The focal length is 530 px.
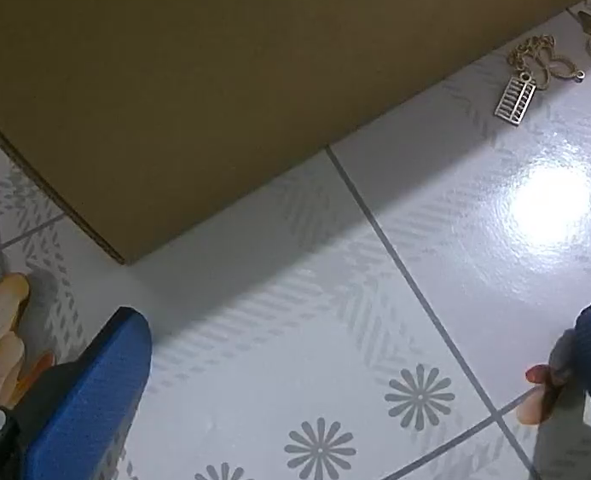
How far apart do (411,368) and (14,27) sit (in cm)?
10.2

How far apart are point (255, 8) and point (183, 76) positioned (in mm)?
18

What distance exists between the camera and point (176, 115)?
9.6 centimetres

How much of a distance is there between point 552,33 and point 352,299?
0.11 meters

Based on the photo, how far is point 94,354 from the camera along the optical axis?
0.10m

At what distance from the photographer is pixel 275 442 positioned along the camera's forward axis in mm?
112

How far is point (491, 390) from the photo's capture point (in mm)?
110

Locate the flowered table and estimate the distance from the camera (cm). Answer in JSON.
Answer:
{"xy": [358, 308], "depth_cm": 12.1}

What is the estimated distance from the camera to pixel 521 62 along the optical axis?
14.3 cm

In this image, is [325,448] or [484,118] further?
[484,118]

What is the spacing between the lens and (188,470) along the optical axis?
111 mm

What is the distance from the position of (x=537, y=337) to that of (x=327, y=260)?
5.4 cm

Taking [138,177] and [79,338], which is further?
[79,338]

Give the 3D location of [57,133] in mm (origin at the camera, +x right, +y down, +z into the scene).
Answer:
(-42, -17, 83)

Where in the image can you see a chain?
(537,73)

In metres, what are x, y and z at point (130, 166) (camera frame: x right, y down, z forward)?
(-0.034, -0.014, 0.101)

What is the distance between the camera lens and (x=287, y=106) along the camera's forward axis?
0.373 feet

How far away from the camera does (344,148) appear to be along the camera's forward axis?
0.14 metres
